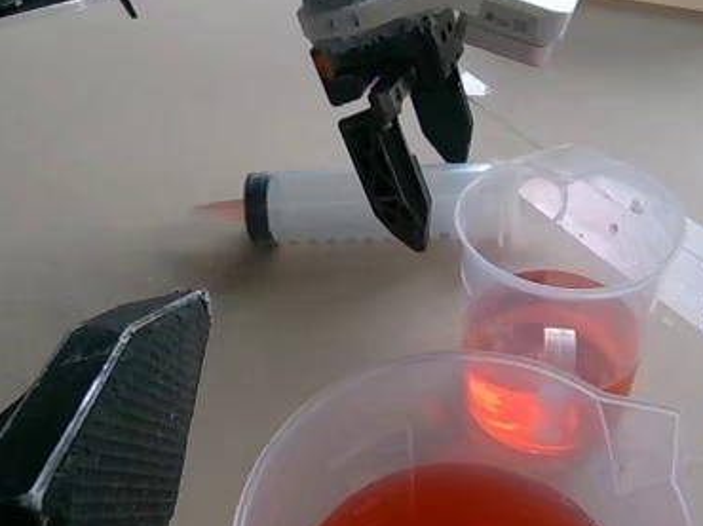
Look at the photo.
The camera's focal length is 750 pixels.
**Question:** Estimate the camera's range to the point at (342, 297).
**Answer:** 333mm

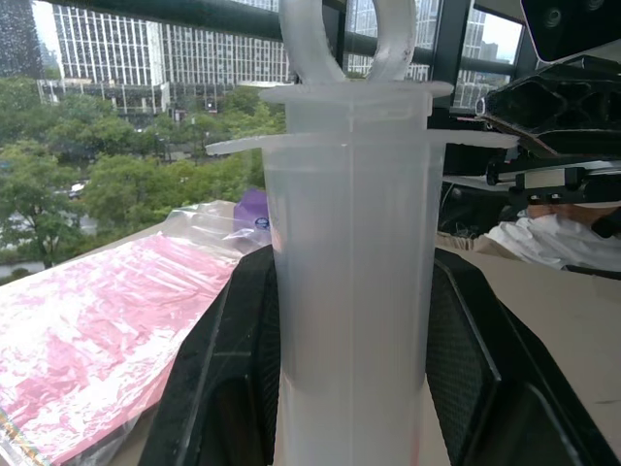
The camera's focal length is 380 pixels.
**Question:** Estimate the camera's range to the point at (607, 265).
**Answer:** 887mm

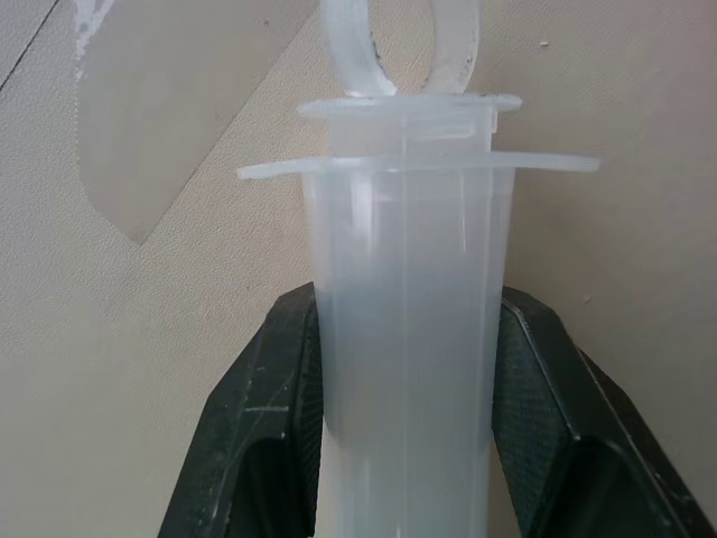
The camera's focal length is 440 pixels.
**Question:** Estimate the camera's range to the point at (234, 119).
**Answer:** 98mm

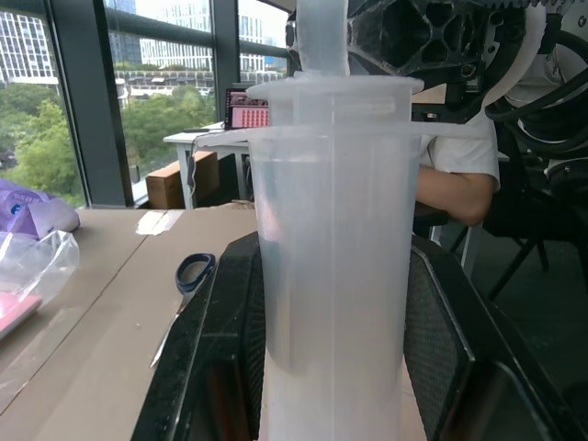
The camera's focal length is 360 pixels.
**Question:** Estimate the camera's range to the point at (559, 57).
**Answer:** 201mm

